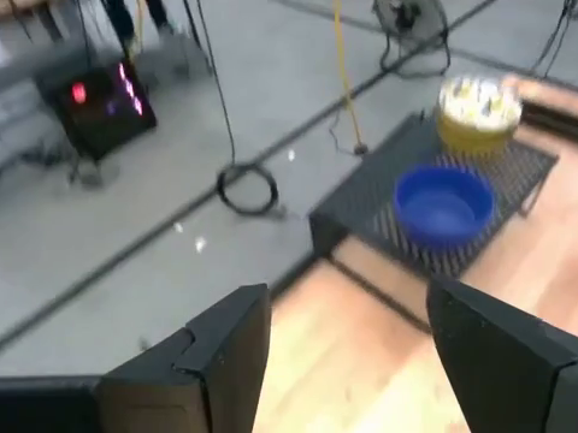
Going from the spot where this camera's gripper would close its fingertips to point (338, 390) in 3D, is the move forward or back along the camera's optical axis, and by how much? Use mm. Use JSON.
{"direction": "forward", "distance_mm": 416}

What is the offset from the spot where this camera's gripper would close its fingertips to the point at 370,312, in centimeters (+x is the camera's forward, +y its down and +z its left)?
(48.3, 12.7, -10.9)

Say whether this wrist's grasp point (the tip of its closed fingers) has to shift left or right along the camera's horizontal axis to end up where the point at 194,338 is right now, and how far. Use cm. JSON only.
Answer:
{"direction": "left", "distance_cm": 3.3}

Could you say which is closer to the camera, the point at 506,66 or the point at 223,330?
the point at 223,330

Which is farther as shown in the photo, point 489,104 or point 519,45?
point 519,45

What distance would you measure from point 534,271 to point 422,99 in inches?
77.24

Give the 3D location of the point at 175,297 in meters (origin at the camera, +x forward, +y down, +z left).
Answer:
(1.612, 0.333, 0.462)

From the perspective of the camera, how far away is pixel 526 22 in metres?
2.780

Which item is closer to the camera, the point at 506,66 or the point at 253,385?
the point at 253,385

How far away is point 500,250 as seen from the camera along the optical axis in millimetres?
633

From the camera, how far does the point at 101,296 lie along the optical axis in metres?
1.668

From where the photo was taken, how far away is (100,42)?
2168 mm

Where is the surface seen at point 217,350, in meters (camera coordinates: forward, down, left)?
(0.066, 0.023, 0.012)

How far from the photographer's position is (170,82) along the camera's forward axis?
2801 millimetres

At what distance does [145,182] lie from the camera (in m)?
2.126

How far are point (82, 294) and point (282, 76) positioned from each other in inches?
72.09

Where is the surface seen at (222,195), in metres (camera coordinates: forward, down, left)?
(1.905, -0.101, 0.320)

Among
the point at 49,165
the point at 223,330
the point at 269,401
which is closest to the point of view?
the point at 223,330

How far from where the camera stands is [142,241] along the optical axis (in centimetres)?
183.4

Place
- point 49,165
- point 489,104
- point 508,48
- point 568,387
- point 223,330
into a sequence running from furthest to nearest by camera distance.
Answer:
1. point 508,48
2. point 49,165
3. point 489,104
4. point 223,330
5. point 568,387

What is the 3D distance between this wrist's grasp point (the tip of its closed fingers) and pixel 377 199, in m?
0.468

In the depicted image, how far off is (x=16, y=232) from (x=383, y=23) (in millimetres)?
2403

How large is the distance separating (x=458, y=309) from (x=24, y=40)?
252.2 cm

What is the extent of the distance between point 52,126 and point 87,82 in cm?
58.6

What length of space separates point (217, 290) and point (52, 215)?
1.053 metres

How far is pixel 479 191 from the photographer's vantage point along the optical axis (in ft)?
1.589

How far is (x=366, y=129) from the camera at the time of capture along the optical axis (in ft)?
7.285
